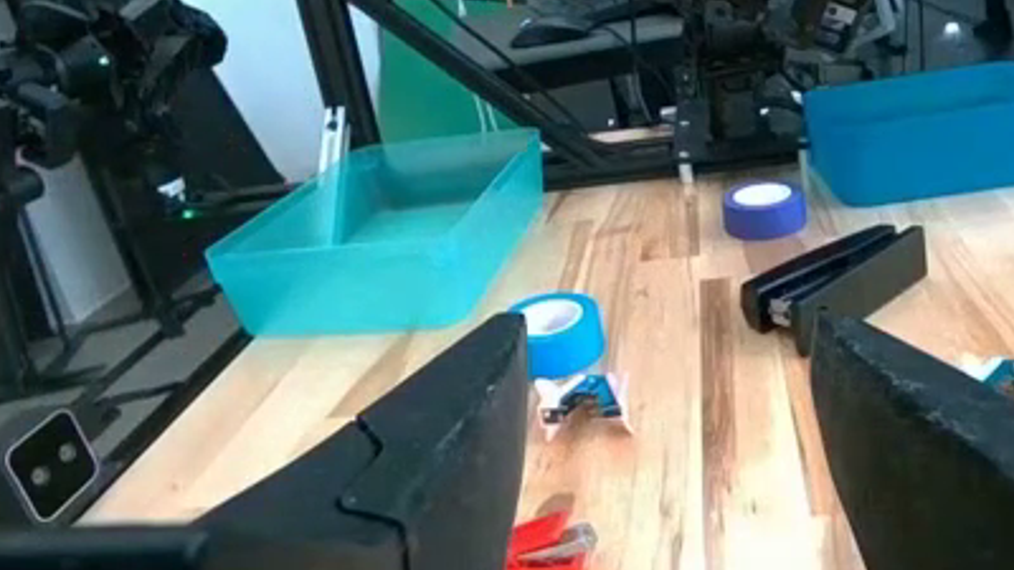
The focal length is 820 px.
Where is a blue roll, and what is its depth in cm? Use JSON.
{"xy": [766, 206], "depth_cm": 59.7}
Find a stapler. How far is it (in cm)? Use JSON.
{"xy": [860, 269], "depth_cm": 47.2}
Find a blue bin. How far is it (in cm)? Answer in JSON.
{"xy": [951, 130], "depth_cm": 59.6}
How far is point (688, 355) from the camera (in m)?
0.471
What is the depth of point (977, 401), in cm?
7.8
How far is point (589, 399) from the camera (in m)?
0.427
